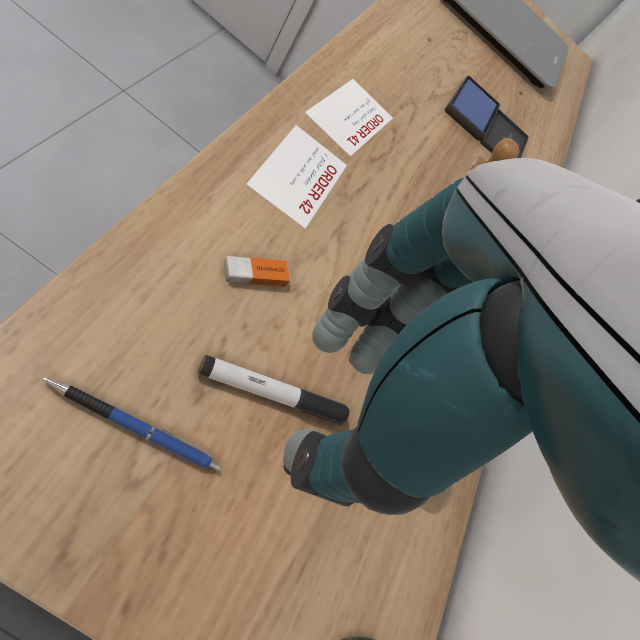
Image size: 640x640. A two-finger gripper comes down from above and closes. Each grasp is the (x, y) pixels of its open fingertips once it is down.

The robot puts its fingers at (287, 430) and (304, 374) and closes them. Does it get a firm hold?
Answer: Yes

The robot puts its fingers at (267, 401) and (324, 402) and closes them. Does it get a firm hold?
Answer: No

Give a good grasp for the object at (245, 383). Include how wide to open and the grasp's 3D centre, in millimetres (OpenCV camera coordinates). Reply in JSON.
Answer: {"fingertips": [[269, 414], [278, 373]], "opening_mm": 38, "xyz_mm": [-39, 63, 445]}

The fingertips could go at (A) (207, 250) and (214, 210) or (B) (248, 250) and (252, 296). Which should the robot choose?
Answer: B

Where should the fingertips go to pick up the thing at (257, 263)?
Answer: [[252, 253], [258, 294]]

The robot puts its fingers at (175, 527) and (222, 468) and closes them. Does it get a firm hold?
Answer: No

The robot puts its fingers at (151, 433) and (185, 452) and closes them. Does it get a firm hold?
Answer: No

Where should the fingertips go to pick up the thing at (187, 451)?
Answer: [[122, 447], [144, 408]]

